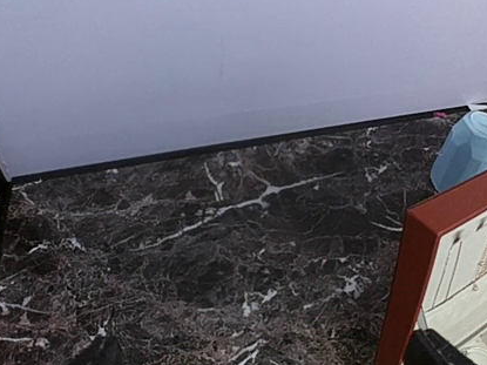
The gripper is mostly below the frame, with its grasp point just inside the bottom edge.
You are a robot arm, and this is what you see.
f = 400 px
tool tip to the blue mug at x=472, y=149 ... 44.9 cm
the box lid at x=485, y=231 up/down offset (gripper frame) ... 7.9 cm down
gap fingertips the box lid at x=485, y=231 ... 24.0 cm
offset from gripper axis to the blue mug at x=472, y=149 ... 26.2 cm right, 10.1 cm down
